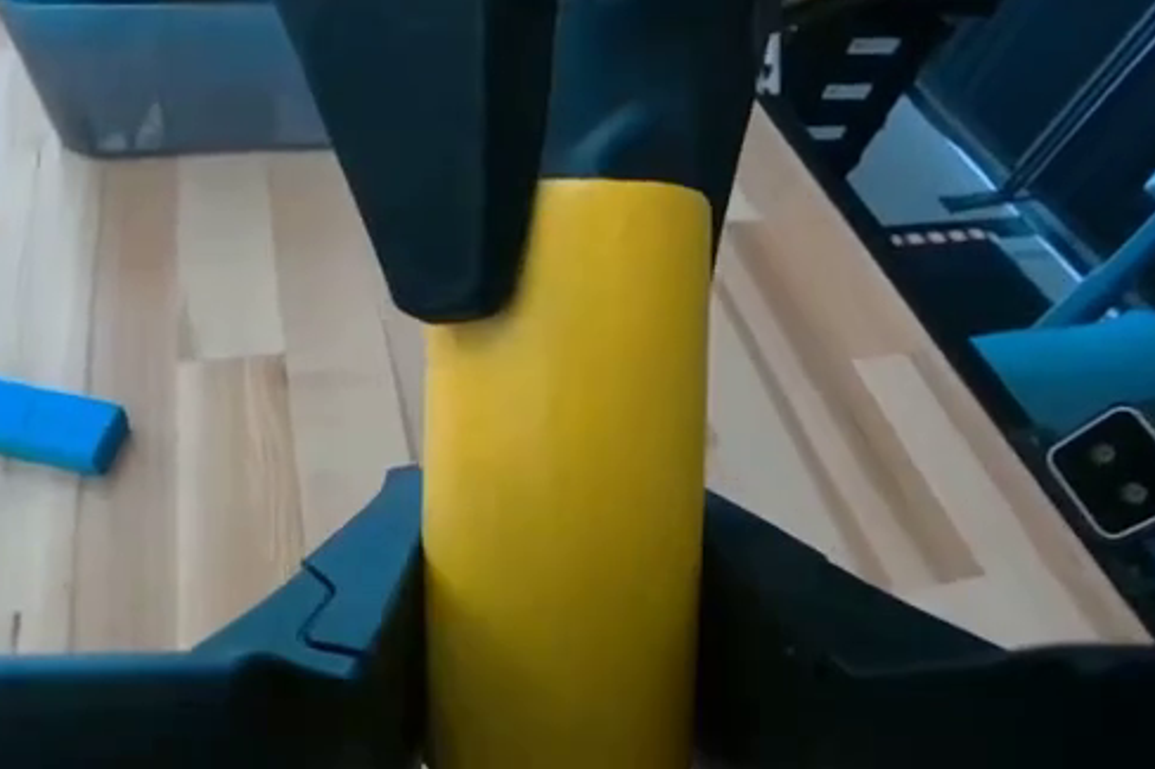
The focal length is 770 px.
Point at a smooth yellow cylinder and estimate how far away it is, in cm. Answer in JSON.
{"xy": [564, 382], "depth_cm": 7.2}
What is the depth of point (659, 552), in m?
0.074
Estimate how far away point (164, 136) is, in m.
0.382
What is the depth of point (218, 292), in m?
0.339
